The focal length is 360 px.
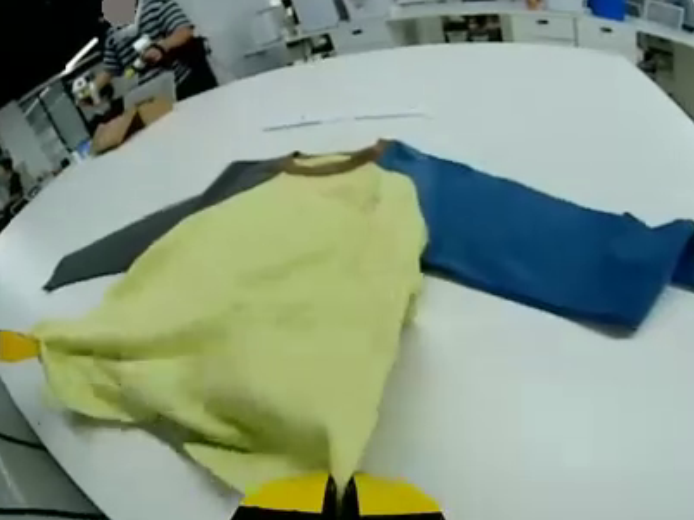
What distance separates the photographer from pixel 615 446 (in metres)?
0.135

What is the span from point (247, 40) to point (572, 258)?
3171 mm

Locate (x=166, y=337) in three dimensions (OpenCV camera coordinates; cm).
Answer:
(-13.5, 5.6, 24.6)

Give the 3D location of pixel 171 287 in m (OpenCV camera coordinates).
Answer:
(-0.159, 0.022, 0.306)

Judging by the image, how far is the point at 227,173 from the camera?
474 mm

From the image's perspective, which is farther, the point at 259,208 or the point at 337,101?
the point at 337,101

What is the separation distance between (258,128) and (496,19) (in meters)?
4.749

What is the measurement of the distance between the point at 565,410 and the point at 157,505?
0.823 feet

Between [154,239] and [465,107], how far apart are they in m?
0.469

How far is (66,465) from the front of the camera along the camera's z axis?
0.659ft

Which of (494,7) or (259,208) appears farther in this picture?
(494,7)

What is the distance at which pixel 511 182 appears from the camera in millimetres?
322

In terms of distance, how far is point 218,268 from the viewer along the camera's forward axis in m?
0.309

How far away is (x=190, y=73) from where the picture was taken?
1467 mm

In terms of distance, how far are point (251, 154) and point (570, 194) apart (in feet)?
1.470

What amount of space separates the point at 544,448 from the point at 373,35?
8.222 ft

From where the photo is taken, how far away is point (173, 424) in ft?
0.705

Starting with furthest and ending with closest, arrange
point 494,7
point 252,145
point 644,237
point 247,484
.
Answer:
point 494,7 → point 252,145 → point 644,237 → point 247,484

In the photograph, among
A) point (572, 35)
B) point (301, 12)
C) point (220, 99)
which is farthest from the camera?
point (301, 12)

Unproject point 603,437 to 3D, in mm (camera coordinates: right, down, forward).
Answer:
(138, 88, 142)

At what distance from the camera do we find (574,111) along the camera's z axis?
42.8 centimetres

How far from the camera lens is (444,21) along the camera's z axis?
13.172 ft

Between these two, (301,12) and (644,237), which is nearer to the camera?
(644,237)
